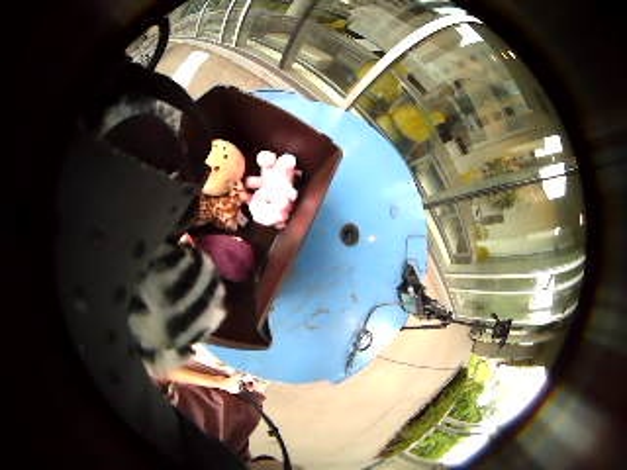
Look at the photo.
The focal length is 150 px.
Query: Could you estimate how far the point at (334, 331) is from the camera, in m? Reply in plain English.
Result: The point at (334, 331) is at a depth of 0.403 m.
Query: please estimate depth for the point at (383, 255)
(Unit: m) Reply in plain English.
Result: From the lens, the point at (383, 255) is about 0.516 m away.
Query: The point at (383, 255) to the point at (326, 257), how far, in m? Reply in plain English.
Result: The point at (383, 255) and the point at (326, 257) are 0.237 m apart.
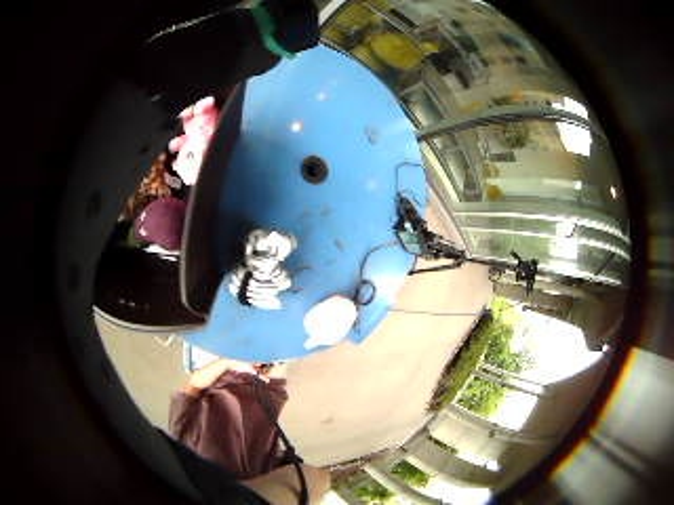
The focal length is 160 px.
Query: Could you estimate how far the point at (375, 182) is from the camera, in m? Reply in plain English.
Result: The point at (375, 182) is at a depth of 0.474 m.
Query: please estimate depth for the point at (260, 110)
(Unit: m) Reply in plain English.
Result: From the lens, the point at (260, 110) is about 0.271 m away.
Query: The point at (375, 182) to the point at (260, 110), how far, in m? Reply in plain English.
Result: The point at (375, 182) and the point at (260, 110) are 0.380 m apart.
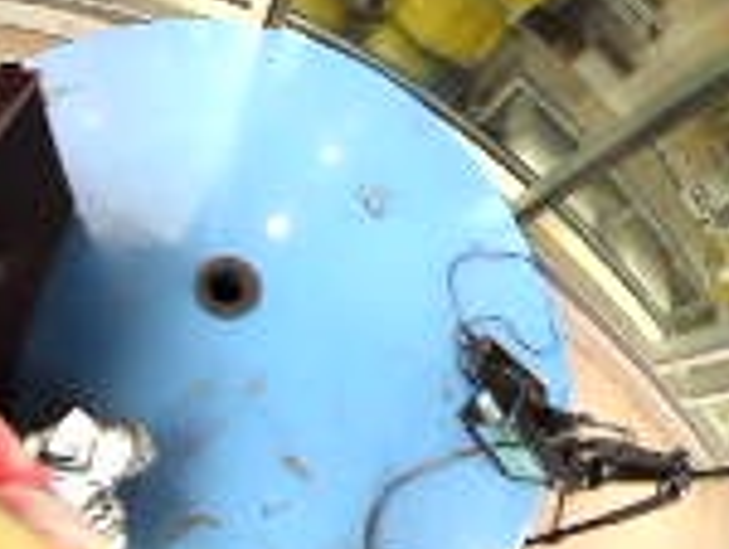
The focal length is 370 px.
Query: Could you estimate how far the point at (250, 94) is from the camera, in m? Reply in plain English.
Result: The point at (250, 94) is at a depth of 0.526 m.
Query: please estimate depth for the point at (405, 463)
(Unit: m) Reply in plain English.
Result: From the lens, the point at (405, 463) is about 0.394 m away.
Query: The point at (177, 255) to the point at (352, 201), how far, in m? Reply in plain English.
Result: The point at (177, 255) and the point at (352, 201) are 0.244 m apart.
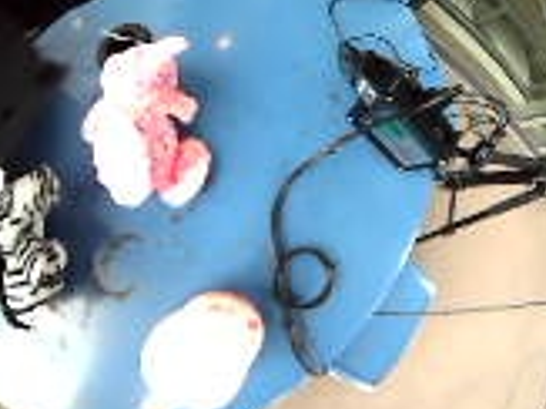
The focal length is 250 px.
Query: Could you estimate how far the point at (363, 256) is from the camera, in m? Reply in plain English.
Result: The point at (363, 256) is at a depth of 0.345 m.
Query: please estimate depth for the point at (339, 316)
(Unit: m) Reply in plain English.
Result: From the lens, the point at (339, 316) is about 0.329 m away.
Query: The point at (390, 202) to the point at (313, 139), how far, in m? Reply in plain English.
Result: The point at (390, 202) and the point at (313, 139) are 0.150 m apart.
